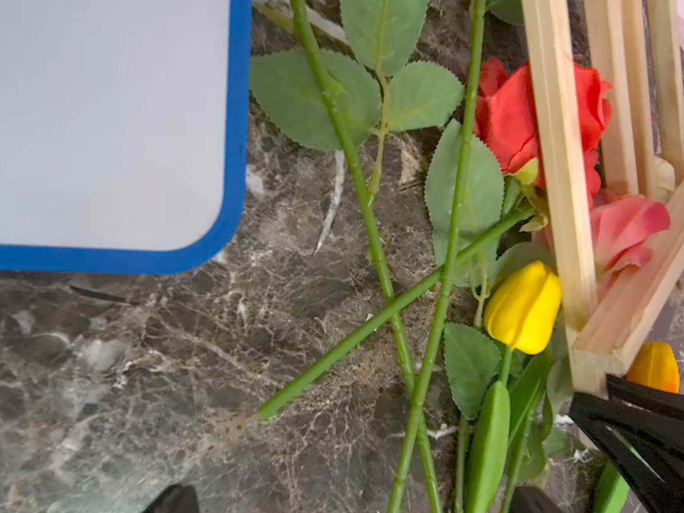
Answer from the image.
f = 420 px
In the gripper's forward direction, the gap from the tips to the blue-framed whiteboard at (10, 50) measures 45mm.
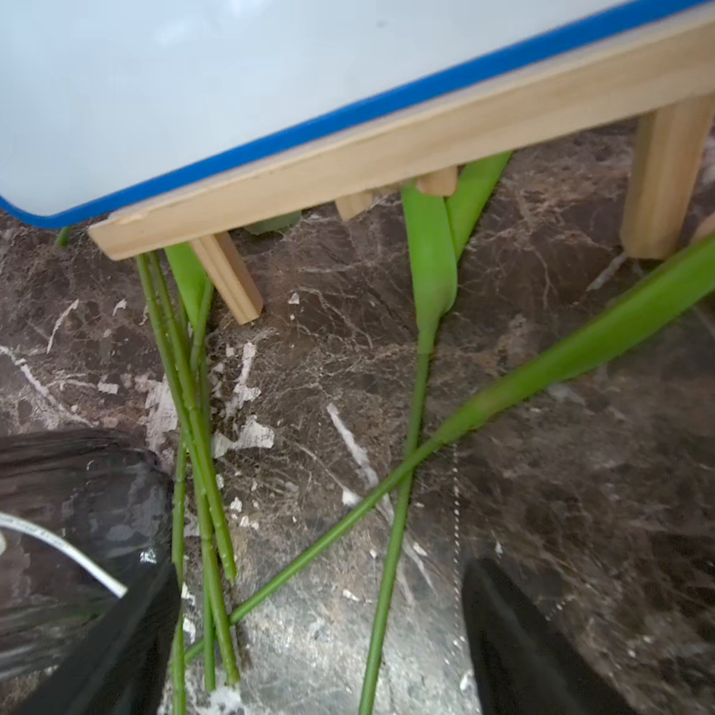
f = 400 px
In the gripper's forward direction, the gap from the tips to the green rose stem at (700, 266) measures 65mm.
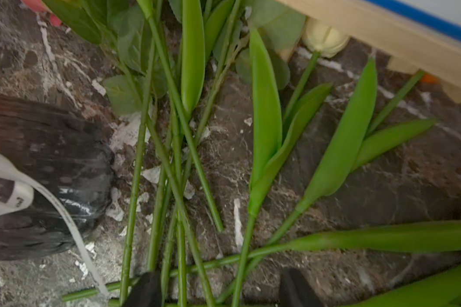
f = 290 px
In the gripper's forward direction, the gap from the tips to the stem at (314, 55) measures 169mm.
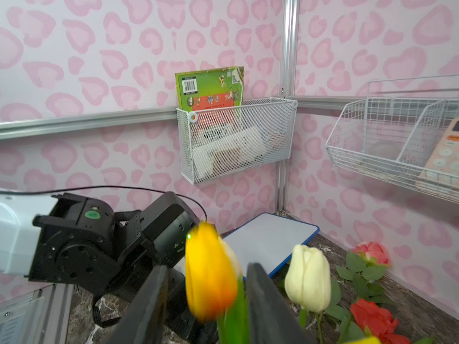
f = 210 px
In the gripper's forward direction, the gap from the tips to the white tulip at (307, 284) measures 44mm.
